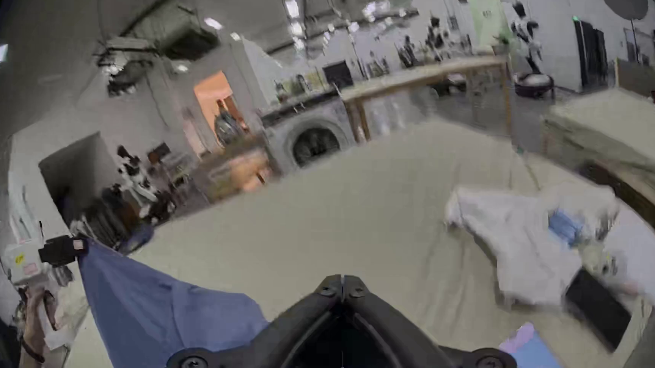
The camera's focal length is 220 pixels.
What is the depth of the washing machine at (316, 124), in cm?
156.3
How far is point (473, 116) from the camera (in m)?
2.406
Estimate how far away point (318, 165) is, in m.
0.989
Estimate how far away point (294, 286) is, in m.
0.428
